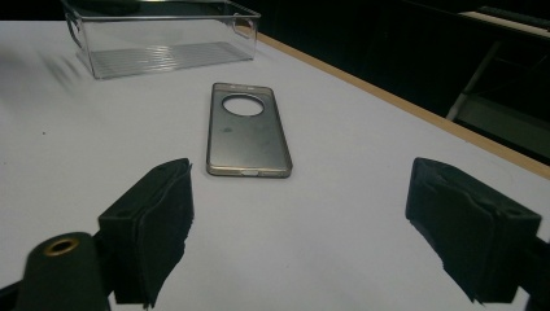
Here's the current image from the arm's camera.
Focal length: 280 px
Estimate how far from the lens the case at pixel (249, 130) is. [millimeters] 311 mm
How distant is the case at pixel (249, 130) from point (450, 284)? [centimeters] 22.3 cm
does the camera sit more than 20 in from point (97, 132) no
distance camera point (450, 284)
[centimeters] 19.5 cm
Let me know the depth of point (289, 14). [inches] 61.7 in
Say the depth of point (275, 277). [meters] 0.181 m
